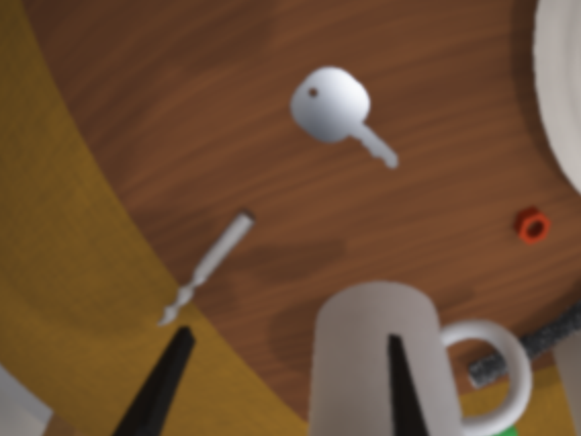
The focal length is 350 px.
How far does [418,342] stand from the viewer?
0.143m

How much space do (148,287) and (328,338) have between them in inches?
4.61

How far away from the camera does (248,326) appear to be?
209 mm

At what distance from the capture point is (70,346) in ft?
0.866

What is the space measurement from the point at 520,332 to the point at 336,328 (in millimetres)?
131

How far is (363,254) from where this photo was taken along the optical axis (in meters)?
0.171

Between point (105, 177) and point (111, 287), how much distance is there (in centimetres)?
8.2

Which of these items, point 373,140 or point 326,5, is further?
point 373,140

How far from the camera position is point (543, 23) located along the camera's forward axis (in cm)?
9.1

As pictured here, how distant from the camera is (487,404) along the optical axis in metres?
0.235

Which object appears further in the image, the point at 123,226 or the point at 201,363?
the point at 201,363

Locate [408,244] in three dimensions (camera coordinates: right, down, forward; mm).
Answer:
(57, 13, 164)

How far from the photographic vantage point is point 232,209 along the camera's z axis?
6.63 inches

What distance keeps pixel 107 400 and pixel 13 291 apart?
0.494ft

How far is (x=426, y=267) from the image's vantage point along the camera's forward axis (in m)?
0.170

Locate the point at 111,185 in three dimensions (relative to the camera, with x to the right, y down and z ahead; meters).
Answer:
(-0.095, -0.018, 0.171)

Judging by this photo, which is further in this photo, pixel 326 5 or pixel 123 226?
pixel 123 226
